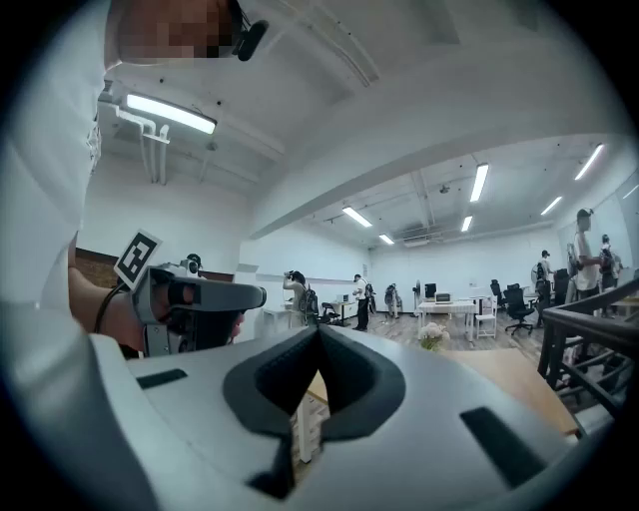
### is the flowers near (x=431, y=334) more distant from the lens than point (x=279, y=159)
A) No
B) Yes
A) No

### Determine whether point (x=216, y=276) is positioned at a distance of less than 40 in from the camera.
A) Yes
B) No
B) No

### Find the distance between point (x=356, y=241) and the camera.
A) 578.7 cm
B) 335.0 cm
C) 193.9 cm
A) 578.7 cm

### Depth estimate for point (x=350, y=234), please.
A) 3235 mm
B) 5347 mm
B) 5347 mm

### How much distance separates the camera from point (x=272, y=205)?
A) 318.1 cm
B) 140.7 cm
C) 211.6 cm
C) 211.6 cm

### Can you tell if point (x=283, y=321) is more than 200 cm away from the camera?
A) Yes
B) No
A) Yes

